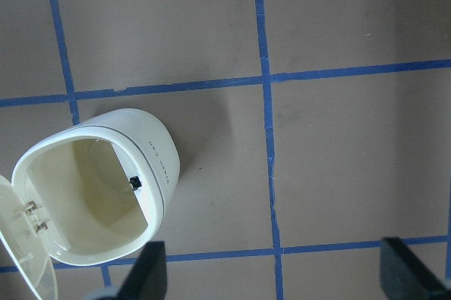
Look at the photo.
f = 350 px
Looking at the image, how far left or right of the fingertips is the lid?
Left by 19.6 centimeters.

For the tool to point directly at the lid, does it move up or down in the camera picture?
Down.

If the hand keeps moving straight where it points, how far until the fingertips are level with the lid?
13.0 centimeters.

